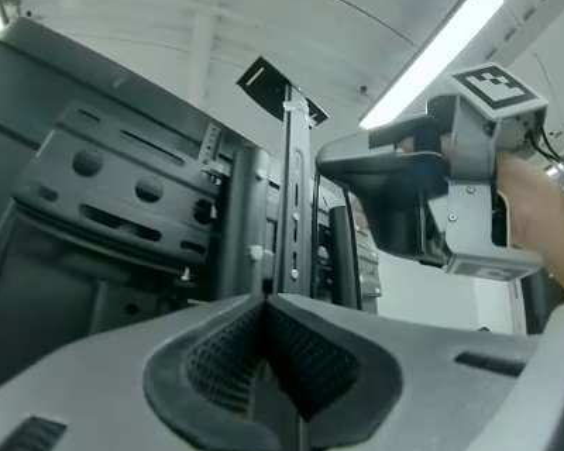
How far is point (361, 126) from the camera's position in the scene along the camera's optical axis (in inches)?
54.50

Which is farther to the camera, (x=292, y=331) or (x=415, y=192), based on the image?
(x=415, y=192)

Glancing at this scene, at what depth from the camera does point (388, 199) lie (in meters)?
0.17

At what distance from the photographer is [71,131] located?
0.14m

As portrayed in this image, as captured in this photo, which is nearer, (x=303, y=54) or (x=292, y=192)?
(x=292, y=192)

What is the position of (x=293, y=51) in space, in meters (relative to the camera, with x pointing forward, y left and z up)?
(1.228, -0.108, 1.242)

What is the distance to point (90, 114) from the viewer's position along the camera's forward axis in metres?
0.16

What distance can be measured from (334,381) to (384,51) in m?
1.83

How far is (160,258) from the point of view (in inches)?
7.76

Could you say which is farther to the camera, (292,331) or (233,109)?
(233,109)

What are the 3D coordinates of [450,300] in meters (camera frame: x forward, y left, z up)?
(2.476, -2.266, -1.074)

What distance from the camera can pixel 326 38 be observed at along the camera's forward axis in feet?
3.68

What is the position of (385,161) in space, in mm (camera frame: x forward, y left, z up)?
(152, -81, 48)

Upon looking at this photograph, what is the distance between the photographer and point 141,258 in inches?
7.43

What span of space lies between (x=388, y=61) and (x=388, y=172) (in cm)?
172.1

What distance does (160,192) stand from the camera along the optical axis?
20.4 cm

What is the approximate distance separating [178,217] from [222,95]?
1856 mm

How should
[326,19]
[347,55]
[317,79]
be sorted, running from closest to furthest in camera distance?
[326,19]
[347,55]
[317,79]

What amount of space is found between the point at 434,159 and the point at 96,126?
1.018 ft

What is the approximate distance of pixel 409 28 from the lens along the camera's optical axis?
0.95 m

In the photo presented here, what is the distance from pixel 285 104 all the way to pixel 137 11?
162.2 cm

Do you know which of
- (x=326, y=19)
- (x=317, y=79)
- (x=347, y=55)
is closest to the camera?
(x=326, y=19)

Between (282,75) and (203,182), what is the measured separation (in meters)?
0.39
